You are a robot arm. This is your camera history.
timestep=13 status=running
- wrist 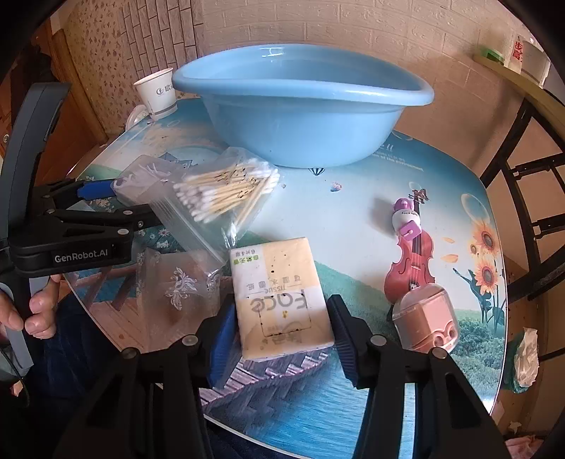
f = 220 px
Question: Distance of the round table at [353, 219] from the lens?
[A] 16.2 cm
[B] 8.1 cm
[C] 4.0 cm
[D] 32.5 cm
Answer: [A]

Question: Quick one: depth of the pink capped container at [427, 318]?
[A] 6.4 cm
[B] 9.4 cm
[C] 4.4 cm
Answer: [B]

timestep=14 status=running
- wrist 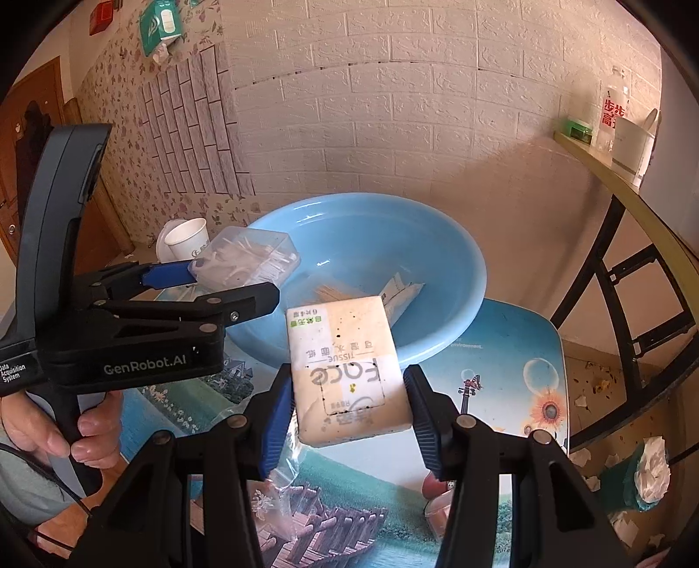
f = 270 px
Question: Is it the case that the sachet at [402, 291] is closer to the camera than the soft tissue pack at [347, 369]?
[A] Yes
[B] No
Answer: [B]

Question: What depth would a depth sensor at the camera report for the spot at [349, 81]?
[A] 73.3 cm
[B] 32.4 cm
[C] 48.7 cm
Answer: [C]

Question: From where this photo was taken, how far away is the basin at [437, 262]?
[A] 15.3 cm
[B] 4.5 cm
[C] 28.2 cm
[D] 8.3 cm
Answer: [C]

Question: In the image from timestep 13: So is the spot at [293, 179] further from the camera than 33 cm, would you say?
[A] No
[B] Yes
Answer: [A]

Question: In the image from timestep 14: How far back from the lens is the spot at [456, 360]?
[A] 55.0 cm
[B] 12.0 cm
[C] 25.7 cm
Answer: [C]

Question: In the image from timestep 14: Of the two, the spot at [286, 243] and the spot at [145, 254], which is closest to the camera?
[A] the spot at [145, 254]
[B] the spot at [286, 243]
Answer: [B]

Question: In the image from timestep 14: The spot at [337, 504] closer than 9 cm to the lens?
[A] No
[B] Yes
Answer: [A]

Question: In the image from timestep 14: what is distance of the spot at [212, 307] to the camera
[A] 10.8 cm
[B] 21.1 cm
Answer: [A]

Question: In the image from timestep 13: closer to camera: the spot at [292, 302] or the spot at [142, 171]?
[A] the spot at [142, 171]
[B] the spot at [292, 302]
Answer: [B]

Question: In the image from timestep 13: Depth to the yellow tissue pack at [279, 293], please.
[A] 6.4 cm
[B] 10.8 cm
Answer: [B]

